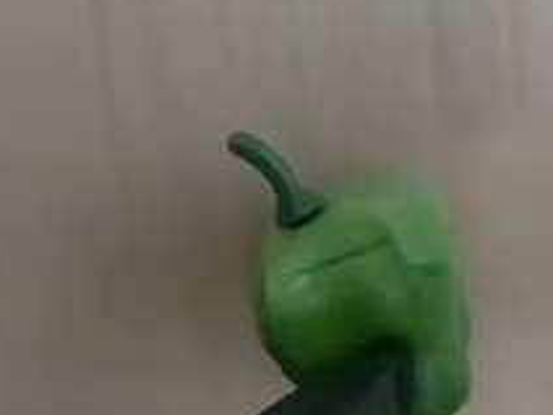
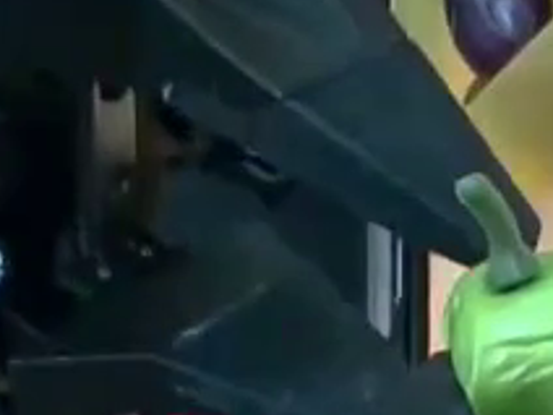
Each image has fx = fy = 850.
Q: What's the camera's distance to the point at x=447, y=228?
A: around 0.107 m
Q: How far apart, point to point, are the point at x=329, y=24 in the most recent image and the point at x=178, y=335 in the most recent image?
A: around 0.066 m
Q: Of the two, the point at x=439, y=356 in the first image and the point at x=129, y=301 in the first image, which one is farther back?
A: the point at x=129, y=301 in the first image
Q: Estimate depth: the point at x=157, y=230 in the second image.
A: around 0.189 m
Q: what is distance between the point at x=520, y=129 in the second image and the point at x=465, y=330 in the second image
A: around 0.268 m
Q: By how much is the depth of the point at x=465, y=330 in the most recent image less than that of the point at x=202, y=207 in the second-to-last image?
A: 0.036 m
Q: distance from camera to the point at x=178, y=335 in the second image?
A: around 0.162 m
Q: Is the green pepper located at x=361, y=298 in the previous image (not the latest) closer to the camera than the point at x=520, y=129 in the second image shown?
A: yep
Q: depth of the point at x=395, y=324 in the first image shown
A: around 0.101 m
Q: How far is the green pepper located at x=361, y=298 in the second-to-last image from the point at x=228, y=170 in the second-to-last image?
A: around 0.032 m
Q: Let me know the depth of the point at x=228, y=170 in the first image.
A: around 0.124 m
